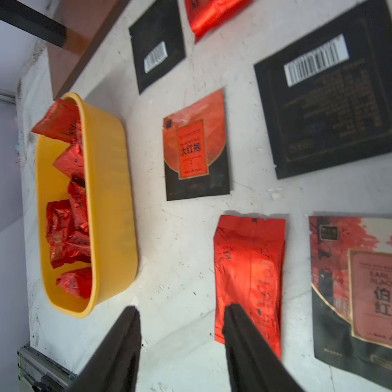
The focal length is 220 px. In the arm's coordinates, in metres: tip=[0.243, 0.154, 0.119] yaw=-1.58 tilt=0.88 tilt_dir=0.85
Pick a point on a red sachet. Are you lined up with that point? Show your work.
Red sachet: pixel (249, 268)
Where the gripper would land, going straight down: (263, 272)
Error right in the picture: about -0.010 m
Error up in the picture: about 0.002 m
Picture right, in the arm's axes = (cos(yaw), sin(yaw)) = (cos(-1.58), sin(-1.58)) = (-0.009, -1.000)
Picture up, in the arm's axes = (-sin(yaw), cos(yaw)) = (1.000, -0.009)
Move = error right * picture right + error up * picture up = -0.010 * (-0.009, -1.000) + 0.002 * (1.000, -0.009) = (0.002, 0.010) m
New position = tip + move = (0.243, 0.154) + (0.002, 0.010) = (0.245, 0.164) m
Length of the move = sqrt(0.002^2 + 0.010^2) = 0.010 m
Lined up (within 0.02 m)? 0.010 < 0.02, so yes
